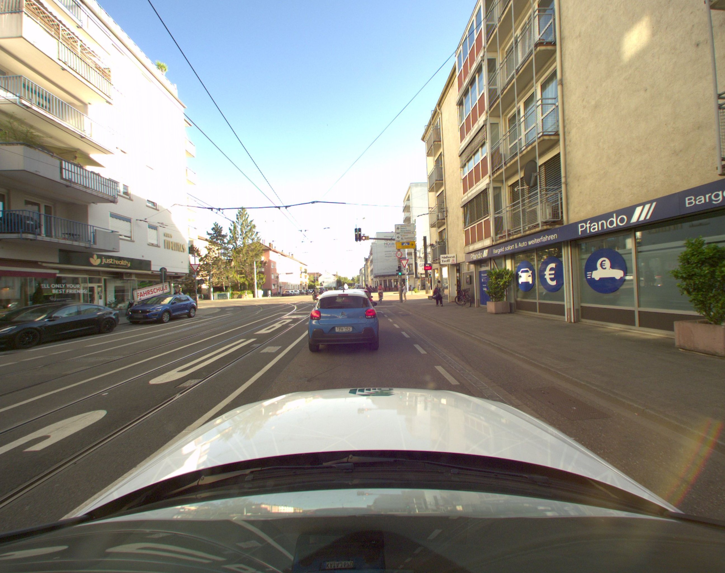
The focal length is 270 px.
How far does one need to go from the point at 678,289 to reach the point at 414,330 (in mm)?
6261

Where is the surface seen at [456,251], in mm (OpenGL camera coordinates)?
(5709, 2090, -17368)

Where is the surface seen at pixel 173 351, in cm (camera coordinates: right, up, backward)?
(-510, -172, -712)

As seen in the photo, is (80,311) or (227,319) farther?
(227,319)

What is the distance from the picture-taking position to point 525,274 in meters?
10.6

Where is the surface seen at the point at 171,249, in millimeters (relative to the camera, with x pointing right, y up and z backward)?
(-15939, 2847, -22043)

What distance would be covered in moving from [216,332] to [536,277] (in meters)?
11.9

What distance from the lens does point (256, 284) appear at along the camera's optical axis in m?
62.0

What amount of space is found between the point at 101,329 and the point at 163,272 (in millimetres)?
7676

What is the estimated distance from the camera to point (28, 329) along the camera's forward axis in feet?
30.0

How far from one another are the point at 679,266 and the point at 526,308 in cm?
627

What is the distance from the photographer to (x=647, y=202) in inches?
221

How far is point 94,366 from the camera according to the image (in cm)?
596

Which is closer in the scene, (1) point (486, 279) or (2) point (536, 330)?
(2) point (536, 330)

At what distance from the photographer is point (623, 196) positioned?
6594 millimetres

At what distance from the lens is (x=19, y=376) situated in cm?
534

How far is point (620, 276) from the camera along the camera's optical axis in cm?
680

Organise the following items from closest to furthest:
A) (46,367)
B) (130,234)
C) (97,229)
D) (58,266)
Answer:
(46,367) → (58,266) → (97,229) → (130,234)

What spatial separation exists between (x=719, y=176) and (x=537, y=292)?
5.75m

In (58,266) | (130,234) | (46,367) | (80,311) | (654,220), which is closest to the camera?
(654,220)

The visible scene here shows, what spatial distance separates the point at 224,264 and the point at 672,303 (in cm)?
6192

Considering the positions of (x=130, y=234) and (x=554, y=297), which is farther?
(x=130, y=234)

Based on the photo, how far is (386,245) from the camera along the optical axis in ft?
243
